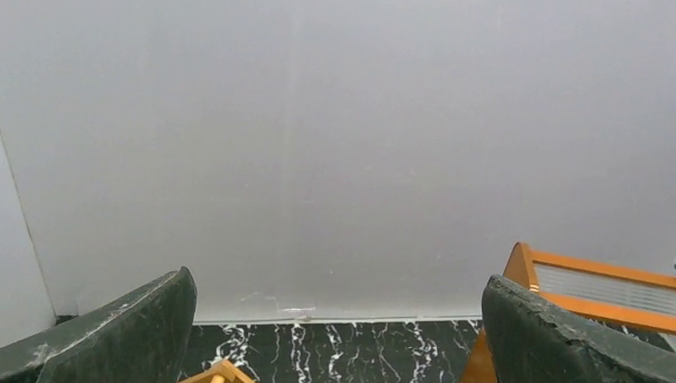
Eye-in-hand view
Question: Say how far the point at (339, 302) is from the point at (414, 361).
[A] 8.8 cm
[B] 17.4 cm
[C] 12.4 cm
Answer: B

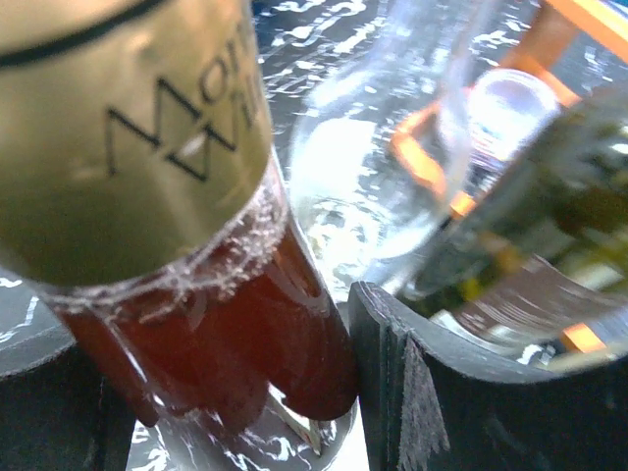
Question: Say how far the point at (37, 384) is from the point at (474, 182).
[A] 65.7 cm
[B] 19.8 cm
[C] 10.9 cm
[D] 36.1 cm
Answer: D

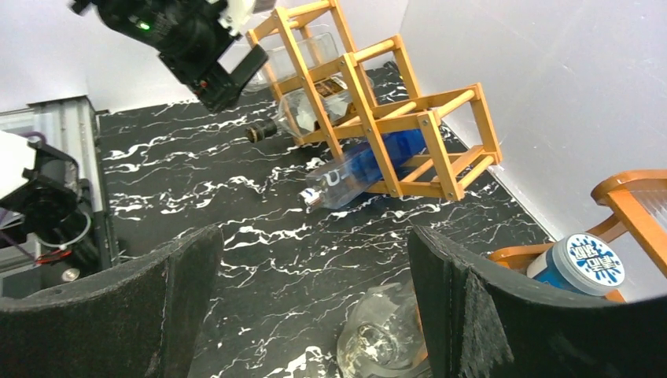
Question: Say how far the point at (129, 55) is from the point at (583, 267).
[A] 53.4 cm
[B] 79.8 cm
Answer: B

